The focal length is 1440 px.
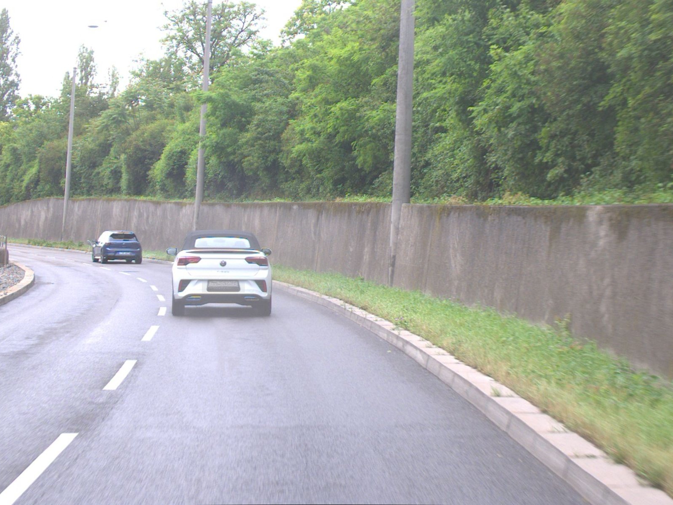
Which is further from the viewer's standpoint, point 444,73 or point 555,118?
point 444,73

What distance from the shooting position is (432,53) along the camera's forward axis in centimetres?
3243

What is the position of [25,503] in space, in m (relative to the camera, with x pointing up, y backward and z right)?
(-1.38, -7.95, -1.72)

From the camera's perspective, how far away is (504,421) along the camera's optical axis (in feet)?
36.6

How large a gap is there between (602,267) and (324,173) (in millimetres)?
35595

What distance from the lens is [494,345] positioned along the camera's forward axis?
48.0ft

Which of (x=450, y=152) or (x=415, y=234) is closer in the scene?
(x=415, y=234)

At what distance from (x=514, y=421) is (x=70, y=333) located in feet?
35.7

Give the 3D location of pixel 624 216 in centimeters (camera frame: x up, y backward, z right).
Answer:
(35, -1435, 286)

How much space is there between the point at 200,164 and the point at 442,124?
35395 mm

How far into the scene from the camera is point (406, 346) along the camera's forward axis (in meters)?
18.7

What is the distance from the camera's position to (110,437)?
1057 cm

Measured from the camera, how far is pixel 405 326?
20.1 metres

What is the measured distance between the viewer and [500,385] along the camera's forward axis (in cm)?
1255

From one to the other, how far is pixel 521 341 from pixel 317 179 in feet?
124

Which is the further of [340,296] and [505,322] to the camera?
[340,296]

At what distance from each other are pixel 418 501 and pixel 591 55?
12.5 metres

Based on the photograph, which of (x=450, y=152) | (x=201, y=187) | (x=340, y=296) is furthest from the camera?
(x=201, y=187)

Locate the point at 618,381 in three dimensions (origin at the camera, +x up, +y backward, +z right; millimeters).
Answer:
(-1008, -11364, 2215)

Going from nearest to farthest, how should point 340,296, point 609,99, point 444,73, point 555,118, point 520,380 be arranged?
point 520,380, point 609,99, point 555,118, point 444,73, point 340,296

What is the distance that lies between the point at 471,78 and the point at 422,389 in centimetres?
1464

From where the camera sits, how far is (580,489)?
852cm

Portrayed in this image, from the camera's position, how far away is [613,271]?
14469mm
